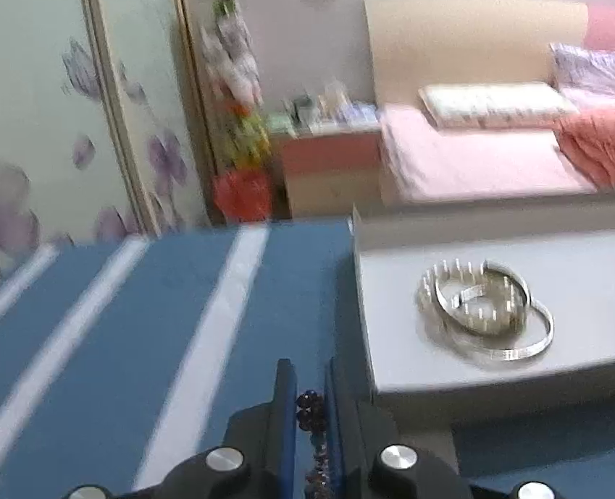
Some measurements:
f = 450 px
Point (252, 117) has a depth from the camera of 2.02 metres.
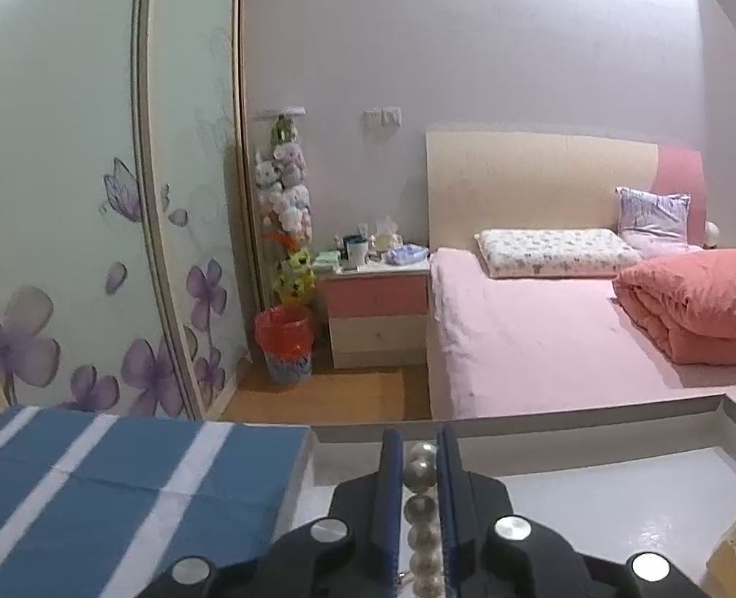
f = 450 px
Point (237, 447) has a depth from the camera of 0.33 metres.
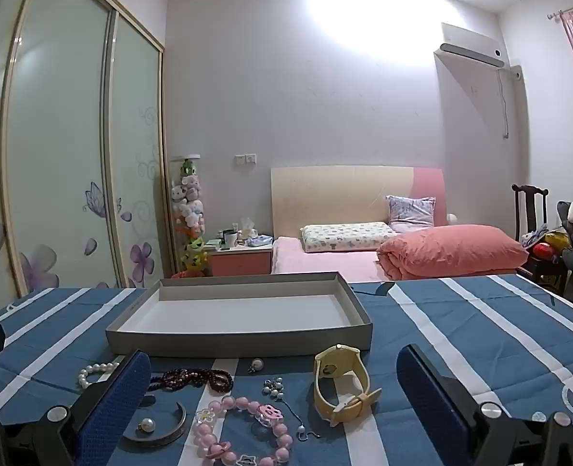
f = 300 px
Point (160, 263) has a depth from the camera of 2.15 metres.
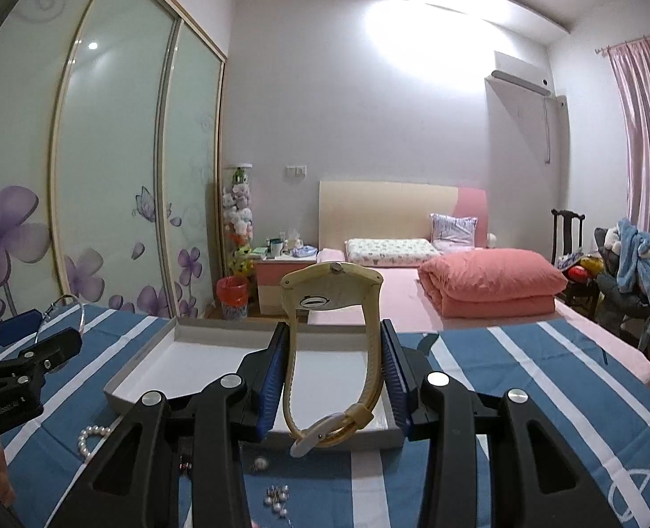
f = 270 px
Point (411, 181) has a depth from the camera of 2.12 metres.
